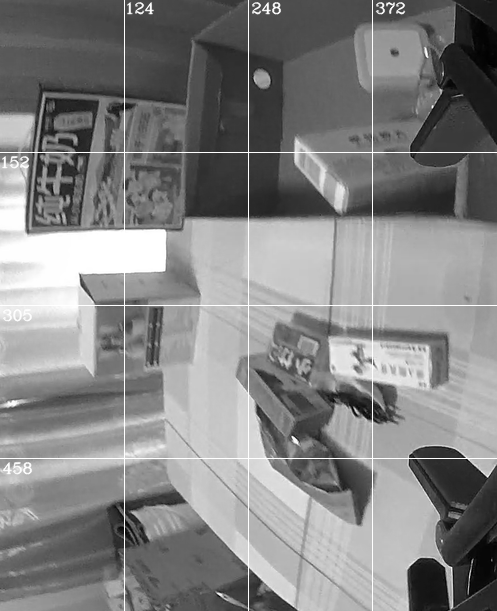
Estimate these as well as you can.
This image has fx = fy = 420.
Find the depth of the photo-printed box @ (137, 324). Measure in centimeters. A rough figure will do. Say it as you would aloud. sixty-seven centimetres
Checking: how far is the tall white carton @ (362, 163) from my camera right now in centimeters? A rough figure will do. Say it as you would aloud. twenty-eight centimetres
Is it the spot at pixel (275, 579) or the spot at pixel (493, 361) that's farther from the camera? the spot at pixel (275, 579)
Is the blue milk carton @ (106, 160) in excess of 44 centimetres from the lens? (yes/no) yes
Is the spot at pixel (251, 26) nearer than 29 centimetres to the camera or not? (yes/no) no
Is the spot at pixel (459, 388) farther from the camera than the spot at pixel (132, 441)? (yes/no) no
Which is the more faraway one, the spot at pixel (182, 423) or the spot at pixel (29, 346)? the spot at pixel (29, 346)
